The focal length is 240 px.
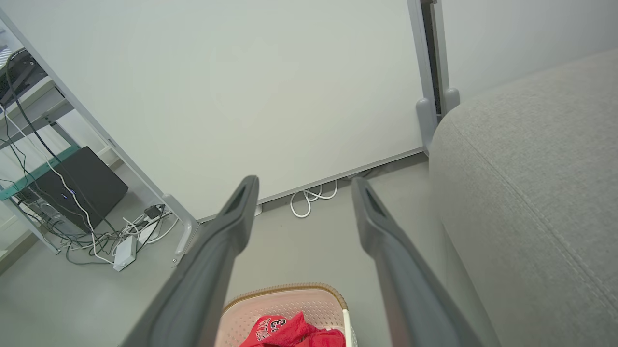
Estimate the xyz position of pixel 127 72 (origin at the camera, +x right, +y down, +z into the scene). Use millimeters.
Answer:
(-503, -279, 644)

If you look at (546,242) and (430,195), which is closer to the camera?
(546,242)

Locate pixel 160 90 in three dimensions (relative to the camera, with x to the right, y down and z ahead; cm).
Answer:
(-42.5, -23.5, 67.2)

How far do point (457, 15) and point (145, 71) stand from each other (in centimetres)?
83.3

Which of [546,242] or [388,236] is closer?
[388,236]

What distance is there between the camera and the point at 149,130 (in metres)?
0.749

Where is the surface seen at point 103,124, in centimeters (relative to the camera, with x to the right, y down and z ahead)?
(-65.4, -15.1, 73.7)

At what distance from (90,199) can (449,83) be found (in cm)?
222.8

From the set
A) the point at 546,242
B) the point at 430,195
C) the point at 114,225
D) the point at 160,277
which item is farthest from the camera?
the point at 114,225

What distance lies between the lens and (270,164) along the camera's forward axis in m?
0.818

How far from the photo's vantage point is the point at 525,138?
0.899 ft

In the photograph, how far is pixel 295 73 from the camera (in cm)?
64.5

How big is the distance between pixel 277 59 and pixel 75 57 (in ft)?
1.848

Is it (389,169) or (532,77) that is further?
(389,169)

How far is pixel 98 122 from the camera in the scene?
73.1 cm

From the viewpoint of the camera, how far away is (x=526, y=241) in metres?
0.221

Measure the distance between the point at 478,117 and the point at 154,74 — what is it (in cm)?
77.3

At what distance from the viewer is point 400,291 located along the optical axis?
0.061m

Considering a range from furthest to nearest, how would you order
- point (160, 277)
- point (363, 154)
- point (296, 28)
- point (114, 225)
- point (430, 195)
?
point (114, 225) > point (160, 277) > point (363, 154) > point (430, 195) > point (296, 28)

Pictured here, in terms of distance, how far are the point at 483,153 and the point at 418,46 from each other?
426 mm

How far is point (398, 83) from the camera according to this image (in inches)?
25.84

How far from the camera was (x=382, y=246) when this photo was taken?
0.073 metres

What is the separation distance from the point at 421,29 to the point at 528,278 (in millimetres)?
592
